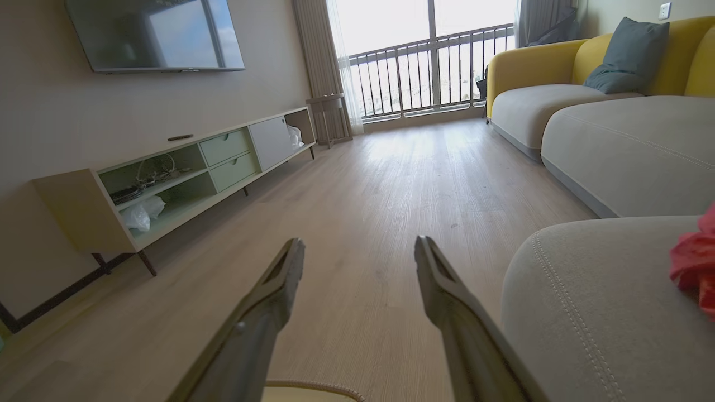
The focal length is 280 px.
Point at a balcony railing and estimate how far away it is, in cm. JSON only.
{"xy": [398, 71], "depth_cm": 322.0}
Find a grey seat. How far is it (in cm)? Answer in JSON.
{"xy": [609, 333], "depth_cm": 25.9}
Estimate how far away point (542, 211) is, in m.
1.071
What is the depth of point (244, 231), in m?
1.410
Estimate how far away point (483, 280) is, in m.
0.809
